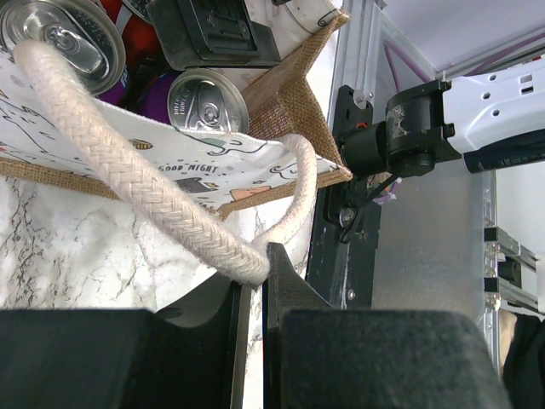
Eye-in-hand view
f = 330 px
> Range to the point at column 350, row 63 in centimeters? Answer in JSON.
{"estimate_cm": 49.2}
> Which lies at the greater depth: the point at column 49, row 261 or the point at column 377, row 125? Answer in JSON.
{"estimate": "point at column 377, row 125"}
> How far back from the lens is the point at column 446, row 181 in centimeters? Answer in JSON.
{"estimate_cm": 64.6}
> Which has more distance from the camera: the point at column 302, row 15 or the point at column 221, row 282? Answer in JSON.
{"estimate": "point at column 302, row 15"}
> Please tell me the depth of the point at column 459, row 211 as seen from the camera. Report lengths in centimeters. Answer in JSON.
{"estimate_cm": 66.7}
